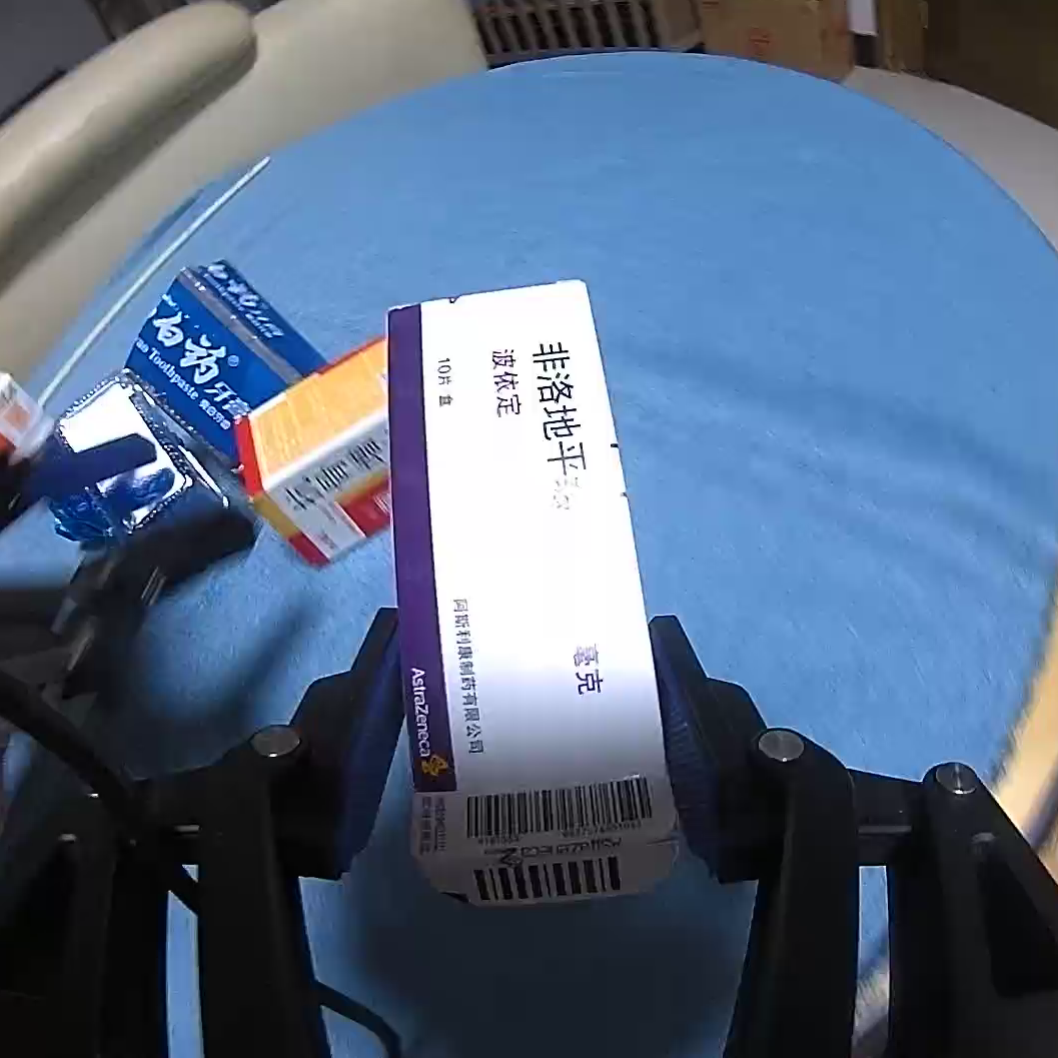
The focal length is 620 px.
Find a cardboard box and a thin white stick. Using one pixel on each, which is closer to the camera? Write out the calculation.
Cardboard box: at (541, 798), depth ≈ 8.6 cm
Thin white stick: at (251, 174), depth ≈ 62.2 cm
Depths: 8.6 < 62.2
Answer: cardboard box
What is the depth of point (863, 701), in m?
0.145
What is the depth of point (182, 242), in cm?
56.6
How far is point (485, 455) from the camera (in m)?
0.118
